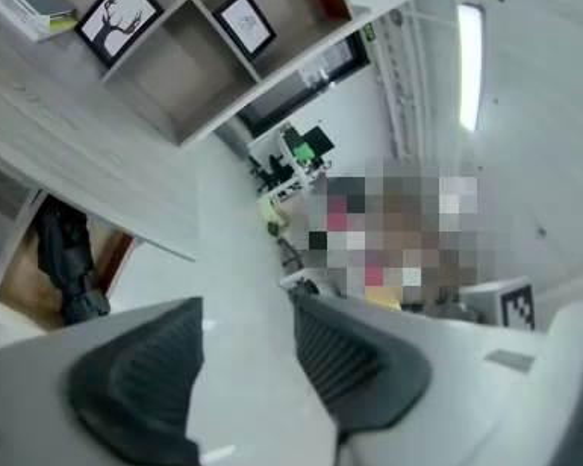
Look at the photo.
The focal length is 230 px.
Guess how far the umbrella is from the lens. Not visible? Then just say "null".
0.24 m

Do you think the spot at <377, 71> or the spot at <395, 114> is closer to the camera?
the spot at <377, 71>

